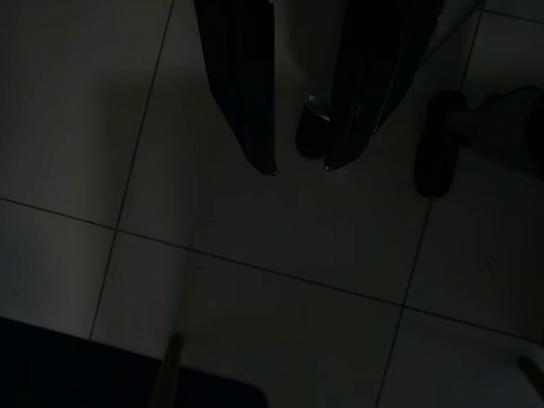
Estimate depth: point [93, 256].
0.655 m
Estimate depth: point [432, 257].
0.623 m
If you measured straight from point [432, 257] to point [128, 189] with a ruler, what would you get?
0.588 m
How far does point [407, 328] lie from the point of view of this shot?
0.630 m
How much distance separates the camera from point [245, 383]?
0.645 m
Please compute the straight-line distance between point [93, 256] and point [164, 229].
0.152 m
